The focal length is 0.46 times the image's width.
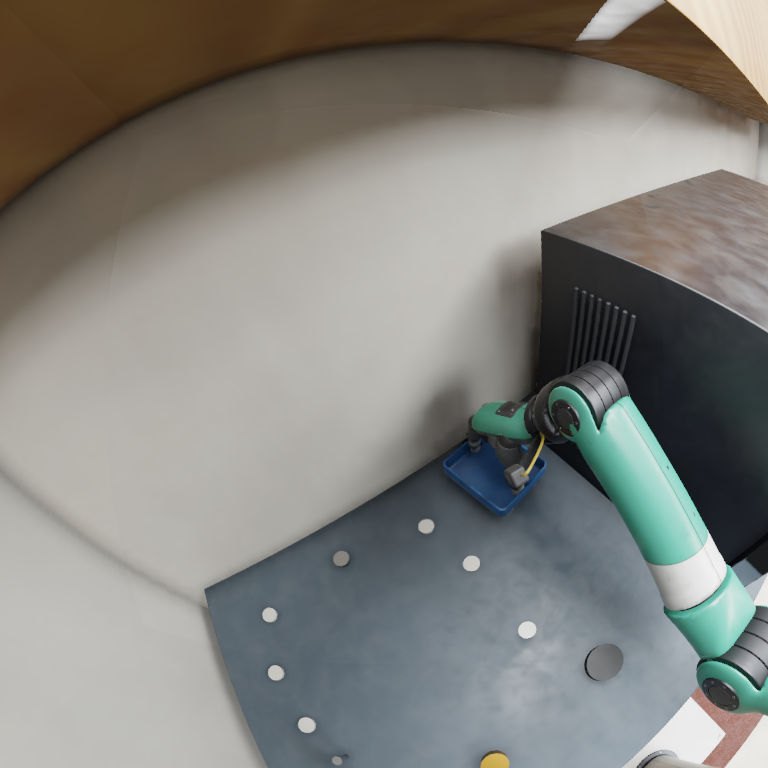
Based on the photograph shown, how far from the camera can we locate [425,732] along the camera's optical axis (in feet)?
1.035

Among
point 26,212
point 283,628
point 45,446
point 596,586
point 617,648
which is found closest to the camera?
point 26,212

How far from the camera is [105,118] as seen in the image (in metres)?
0.156

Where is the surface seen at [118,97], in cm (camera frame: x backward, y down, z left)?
(-13.5, -19.2, 17.8)

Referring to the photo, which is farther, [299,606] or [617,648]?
[299,606]

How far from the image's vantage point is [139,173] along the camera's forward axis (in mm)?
226

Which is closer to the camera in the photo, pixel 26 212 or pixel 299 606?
pixel 26 212

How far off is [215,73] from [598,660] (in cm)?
77.3

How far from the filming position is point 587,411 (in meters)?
0.296

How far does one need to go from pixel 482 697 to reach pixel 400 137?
0.705m

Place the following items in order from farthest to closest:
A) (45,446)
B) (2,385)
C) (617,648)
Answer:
(617,648), (45,446), (2,385)

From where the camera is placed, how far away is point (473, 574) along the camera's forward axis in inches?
19.03

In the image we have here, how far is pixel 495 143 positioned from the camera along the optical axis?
38.0cm

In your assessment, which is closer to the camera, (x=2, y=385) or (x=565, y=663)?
(x=2, y=385)

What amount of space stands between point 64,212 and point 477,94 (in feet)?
1.543

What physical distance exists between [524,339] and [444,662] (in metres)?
0.553

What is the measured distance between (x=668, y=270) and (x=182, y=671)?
84.3cm

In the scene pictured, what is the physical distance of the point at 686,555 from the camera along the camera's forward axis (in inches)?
8.71

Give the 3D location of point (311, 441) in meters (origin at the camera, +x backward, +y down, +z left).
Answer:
(-0.490, 0.081, 0.102)

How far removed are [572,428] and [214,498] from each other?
0.466 meters

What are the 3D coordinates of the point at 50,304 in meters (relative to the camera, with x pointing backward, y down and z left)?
(-0.232, -0.077, 0.323)

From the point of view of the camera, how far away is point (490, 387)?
0.637 meters

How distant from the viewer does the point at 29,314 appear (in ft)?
0.727
